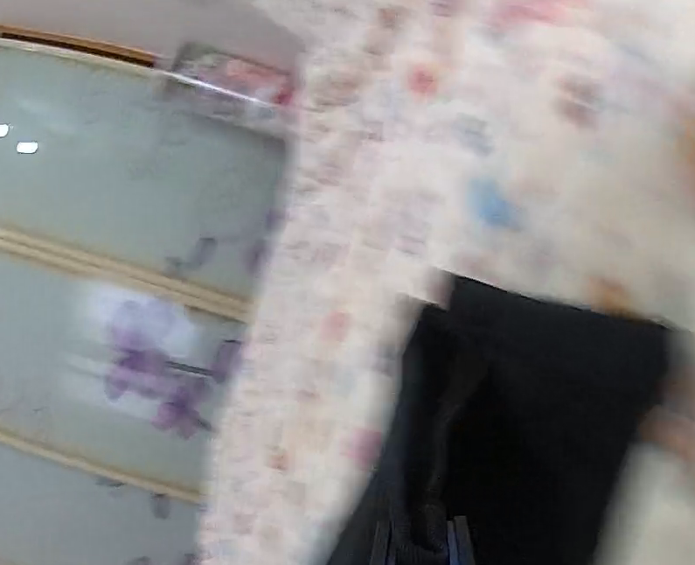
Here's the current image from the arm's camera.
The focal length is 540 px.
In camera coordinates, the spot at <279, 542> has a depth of 0.403 meters.
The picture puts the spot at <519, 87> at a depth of 0.204 meters.
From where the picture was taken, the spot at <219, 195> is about 2.239 meters away.
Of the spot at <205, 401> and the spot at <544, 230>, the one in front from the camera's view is the spot at <544, 230>.
